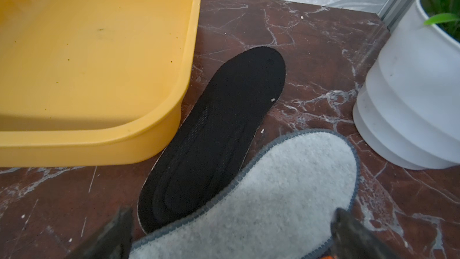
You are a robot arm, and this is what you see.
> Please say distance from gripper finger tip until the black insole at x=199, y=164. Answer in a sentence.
Measured from the fingertips, the black insole at x=199, y=164 is 77 mm away.
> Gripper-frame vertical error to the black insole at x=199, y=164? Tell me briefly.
Move 30 mm down.
